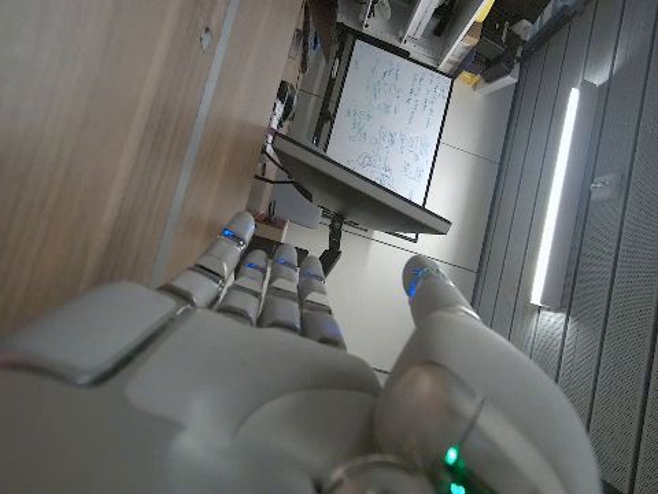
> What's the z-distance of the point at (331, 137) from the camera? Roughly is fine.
Estimated at 2.0 m.
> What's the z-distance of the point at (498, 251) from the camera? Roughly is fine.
Estimated at 2.2 m.
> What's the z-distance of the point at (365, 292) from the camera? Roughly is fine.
Estimated at 2.3 m.
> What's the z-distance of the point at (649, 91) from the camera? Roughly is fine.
Estimated at 1.4 m.
